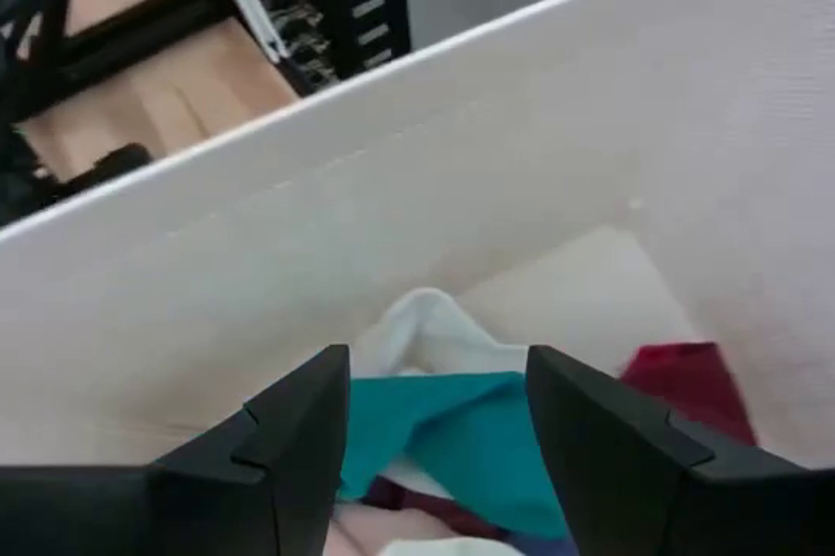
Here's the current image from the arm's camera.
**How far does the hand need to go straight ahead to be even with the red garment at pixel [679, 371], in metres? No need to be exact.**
About 0.15 m along the axis.

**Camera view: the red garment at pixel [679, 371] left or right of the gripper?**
Right!

